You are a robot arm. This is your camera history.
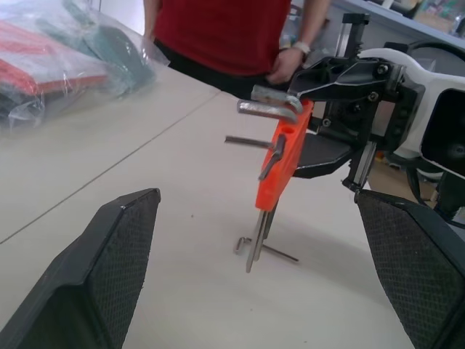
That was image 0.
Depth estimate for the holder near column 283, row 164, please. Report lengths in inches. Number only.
4.2
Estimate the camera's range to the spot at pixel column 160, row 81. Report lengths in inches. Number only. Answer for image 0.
25.0
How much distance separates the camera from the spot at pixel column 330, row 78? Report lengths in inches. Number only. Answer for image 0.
5.8
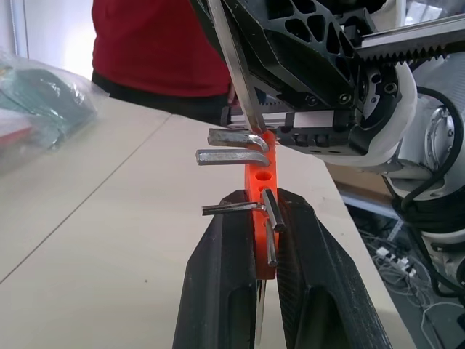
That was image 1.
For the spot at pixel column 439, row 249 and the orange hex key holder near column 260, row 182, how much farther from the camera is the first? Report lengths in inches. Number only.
6.3
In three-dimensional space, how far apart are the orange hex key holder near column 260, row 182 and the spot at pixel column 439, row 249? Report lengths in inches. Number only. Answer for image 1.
9.5
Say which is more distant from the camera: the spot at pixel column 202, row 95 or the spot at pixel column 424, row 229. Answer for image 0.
spot at pixel column 202, row 95
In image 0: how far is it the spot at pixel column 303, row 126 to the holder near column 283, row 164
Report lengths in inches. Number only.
0.8
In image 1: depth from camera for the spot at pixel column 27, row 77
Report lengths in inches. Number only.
17.3
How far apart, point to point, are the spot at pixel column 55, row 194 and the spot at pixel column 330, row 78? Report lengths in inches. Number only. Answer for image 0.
10.1
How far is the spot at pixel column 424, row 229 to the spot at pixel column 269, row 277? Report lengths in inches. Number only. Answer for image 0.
8.8
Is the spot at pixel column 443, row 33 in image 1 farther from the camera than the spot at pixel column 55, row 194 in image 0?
No
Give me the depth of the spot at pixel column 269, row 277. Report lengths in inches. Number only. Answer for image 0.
10.8
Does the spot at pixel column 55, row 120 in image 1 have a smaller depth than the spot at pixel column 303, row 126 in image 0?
No
